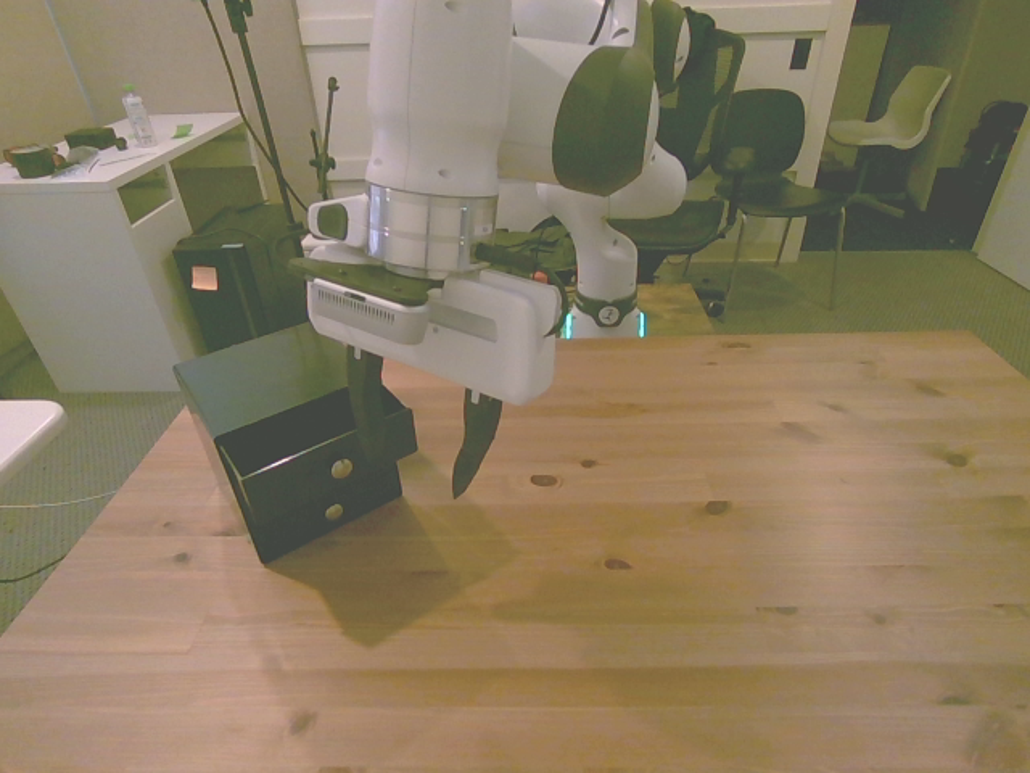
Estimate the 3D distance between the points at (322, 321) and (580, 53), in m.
0.26
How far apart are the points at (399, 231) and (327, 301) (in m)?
0.11
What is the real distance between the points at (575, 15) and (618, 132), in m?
0.22
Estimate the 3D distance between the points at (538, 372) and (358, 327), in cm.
14.6
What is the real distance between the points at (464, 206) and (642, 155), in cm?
13.7
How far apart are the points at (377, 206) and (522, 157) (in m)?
0.11
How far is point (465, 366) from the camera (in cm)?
41.9
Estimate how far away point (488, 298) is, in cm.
39.3
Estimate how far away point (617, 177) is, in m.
0.43
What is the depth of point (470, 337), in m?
0.41
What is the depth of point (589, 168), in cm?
42.1
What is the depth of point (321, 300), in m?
0.47
